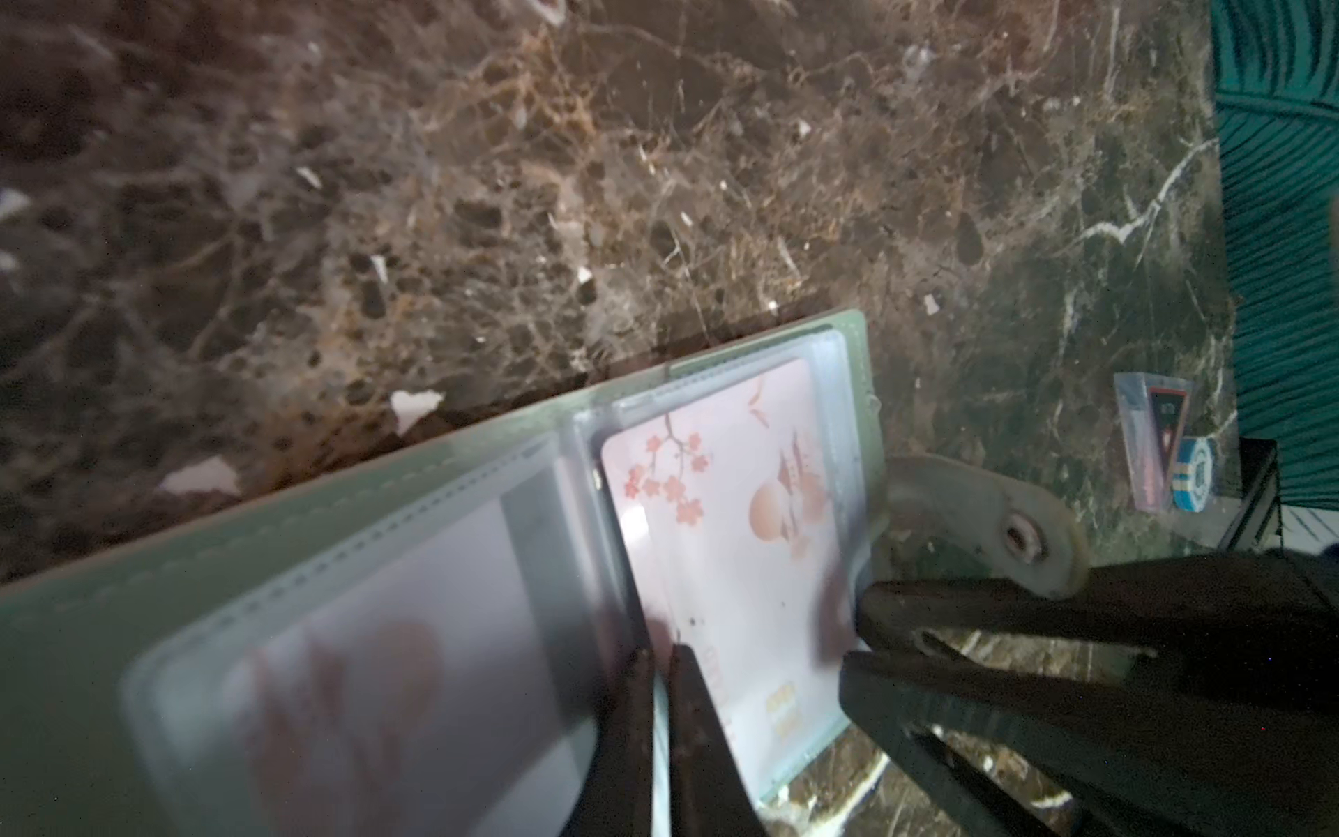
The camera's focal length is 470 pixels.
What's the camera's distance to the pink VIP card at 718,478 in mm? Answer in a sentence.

The pink VIP card at 718,478 has a depth from the camera of 101 millimeters.

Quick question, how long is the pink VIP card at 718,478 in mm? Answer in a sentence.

The longest visible dimension of the pink VIP card at 718,478 is 87 millimeters.

